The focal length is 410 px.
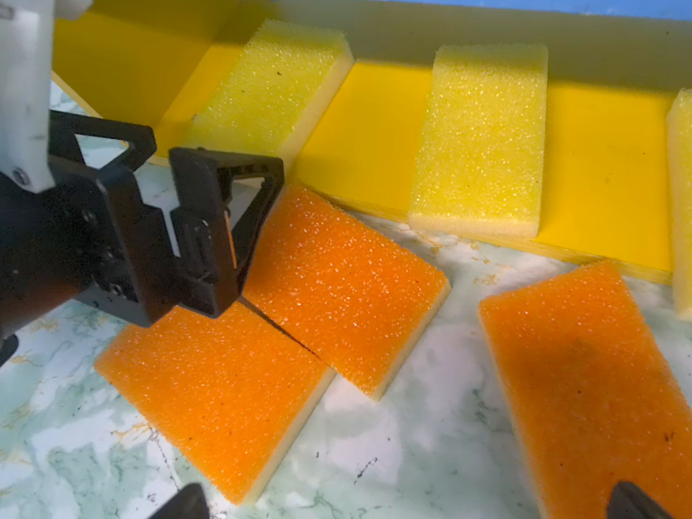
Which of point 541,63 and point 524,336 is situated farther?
point 541,63

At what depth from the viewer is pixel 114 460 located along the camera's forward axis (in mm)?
235

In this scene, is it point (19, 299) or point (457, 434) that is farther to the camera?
point (457, 434)

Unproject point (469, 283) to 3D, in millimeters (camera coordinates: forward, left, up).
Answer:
(223, -70, -13)

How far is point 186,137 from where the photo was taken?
11.23 inches

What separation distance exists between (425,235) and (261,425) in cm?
13.2

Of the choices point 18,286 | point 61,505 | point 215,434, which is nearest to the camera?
point 18,286

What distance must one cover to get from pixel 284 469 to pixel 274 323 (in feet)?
0.231

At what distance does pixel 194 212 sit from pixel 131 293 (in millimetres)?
42

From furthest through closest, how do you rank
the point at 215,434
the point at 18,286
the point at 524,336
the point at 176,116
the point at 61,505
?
the point at 176,116 → the point at 61,505 → the point at 215,434 → the point at 524,336 → the point at 18,286

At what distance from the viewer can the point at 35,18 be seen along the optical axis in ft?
0.503

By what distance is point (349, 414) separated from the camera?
21.1cm

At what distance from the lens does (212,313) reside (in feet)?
0.656

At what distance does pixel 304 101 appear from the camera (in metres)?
0.275

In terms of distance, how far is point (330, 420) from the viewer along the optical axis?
0.212 metres

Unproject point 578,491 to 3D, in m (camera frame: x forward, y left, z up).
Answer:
(0.152, -0.093, -0.087)

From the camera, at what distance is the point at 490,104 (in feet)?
0.763

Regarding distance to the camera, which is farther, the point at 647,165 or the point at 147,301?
the point at 647,165

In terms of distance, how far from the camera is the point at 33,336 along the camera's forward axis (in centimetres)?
28.6

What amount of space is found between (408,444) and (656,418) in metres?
0.108

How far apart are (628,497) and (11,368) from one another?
13.12 inches

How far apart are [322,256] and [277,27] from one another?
0.172 meters

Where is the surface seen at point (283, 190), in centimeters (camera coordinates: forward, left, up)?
(27.3, 3.8, 4.1)
